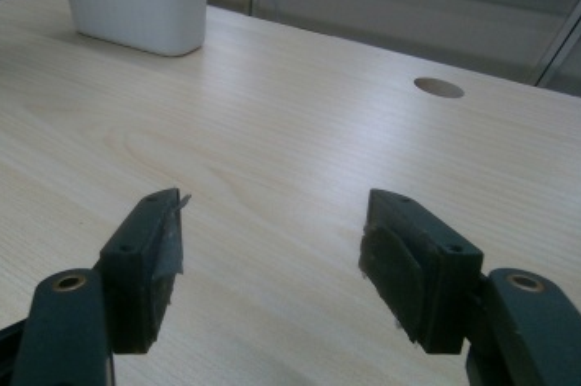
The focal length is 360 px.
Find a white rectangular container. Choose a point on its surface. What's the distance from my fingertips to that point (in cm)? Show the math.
Where the fingertips would meet: at (269, 210), depth: about 11.2 cm
White rectangular container: at (154, 22), depth: about 34.1 cm
Forward = object depth - fingertip depth = 34.1 - 11.2 = 22.9 cm
Right of the fingertips: about -9.2 cm
Down from the fingertips: about -16.8 cm
Straight-line distance = sqrt(forward^2 + right^2 + down^2) = sqrt(22.9^2 + (-9.2)^2 + (-16.8)^2) = 29.9 cm
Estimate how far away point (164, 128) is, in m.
0.259
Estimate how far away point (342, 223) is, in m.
0.198
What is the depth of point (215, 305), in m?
0.153
